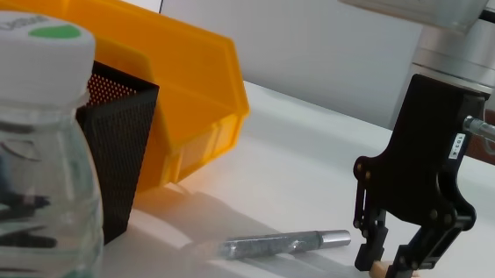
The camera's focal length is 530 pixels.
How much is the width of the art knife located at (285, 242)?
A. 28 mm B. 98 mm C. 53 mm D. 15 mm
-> D.
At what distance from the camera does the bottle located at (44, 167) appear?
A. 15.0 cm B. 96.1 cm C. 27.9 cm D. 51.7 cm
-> A.
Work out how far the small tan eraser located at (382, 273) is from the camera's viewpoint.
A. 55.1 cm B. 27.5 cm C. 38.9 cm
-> C.
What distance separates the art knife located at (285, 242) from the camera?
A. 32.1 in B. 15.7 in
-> B.
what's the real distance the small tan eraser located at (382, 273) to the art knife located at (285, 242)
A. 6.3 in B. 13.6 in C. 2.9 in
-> C.
